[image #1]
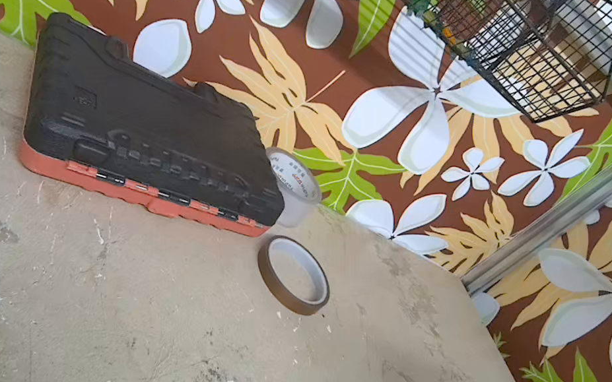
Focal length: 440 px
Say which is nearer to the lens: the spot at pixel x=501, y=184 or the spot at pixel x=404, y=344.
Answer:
The spot at pixel x=404, y=344
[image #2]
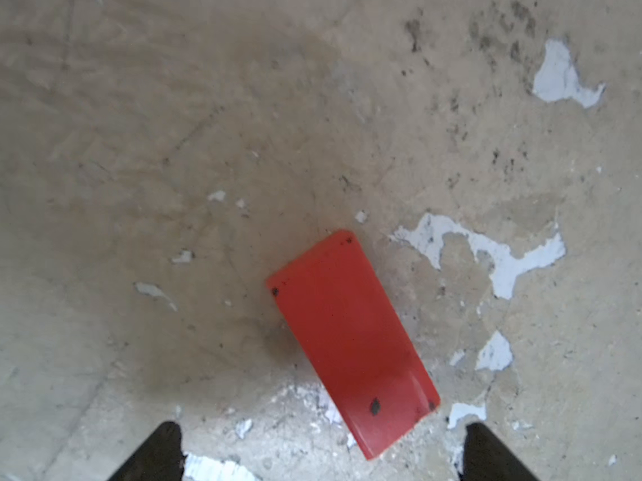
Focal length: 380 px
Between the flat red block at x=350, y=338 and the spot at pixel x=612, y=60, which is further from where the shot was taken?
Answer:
The spot at pixel x=612, y=60
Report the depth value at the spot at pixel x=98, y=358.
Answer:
11.1cm
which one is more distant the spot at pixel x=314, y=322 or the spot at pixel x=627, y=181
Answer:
The spot at pixel x=627, y=181
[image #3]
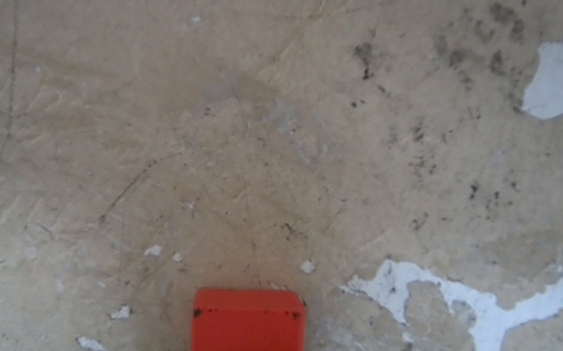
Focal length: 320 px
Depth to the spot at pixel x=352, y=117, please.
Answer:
9.9cm
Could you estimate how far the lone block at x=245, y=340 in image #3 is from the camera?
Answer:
7.9cm
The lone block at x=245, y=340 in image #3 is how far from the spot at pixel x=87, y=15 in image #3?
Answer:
9.4cm
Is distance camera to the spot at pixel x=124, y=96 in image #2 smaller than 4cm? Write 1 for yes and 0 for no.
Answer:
0
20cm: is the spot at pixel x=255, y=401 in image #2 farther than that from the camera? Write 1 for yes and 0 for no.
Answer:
0
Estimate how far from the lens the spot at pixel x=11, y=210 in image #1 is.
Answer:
31.9cm
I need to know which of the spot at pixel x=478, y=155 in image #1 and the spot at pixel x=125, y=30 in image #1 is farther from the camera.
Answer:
The spot at pixel x=478, y=155 in image #1
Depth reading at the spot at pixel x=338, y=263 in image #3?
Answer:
9.8cm
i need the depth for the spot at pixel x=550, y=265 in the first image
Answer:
86.4cm
